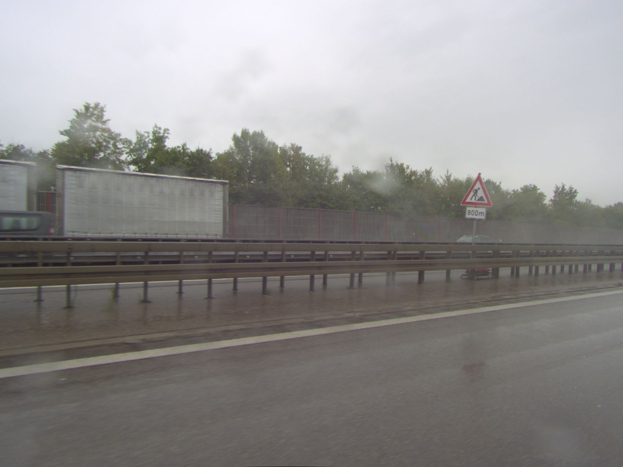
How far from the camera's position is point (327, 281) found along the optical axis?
10.8 meters

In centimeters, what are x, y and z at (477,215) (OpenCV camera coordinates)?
(562, -57, 1337)

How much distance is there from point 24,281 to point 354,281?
7836mm

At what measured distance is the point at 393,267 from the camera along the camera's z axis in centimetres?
1075

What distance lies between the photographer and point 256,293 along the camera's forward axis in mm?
8444

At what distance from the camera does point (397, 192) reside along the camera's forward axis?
39.2m

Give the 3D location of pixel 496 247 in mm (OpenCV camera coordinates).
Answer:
(6140, 439, 13148)

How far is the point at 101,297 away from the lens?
24.0 ft

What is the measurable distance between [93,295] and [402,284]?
7.76 meters

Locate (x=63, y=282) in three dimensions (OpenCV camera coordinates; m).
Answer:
(-4.23, 0.80, 6.31)

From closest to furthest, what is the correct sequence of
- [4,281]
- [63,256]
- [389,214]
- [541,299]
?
1. [4,281]
2. [63,256]
3. [541,299]
4. [389,214]

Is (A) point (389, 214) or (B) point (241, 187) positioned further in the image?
(A) point (389, 214)

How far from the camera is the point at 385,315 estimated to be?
7.19 m

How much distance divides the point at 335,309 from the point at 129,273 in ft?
12.8

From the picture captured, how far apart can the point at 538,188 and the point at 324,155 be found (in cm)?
2644

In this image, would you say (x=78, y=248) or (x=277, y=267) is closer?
(x=78, y=248)

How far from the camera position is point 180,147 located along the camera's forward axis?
28103 millimetres

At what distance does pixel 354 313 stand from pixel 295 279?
346cm

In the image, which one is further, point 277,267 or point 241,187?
point 241,187

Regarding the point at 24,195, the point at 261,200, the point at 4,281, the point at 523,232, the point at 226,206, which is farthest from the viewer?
the point at 261,200

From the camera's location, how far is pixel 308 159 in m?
40.7

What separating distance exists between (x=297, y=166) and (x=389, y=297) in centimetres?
2668

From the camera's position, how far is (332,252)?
37.8 feet
